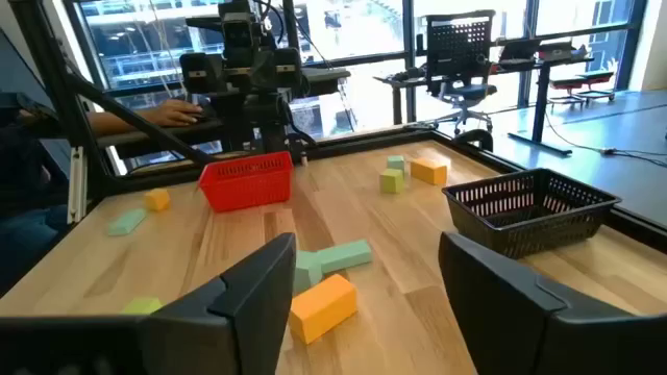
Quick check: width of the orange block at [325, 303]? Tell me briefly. About 1.5 in across.
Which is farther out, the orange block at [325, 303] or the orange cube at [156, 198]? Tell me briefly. The orange cube is deeper.
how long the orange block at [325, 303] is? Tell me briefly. 2.6 in, roughly.
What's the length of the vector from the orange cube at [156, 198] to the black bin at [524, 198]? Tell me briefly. 23.1 in or so.
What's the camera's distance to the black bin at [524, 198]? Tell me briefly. Depth: 18.1 in.
